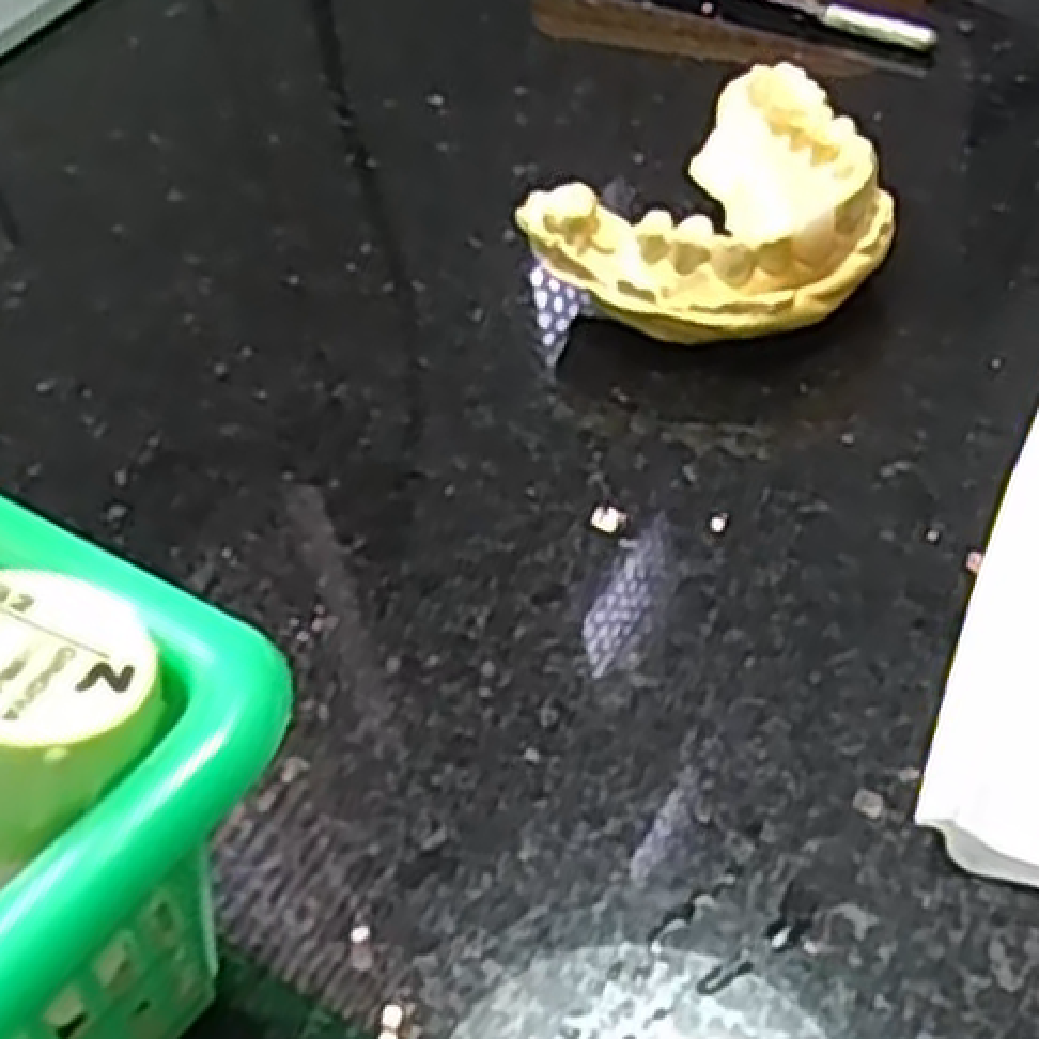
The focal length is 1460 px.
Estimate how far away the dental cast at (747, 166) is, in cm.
27.5
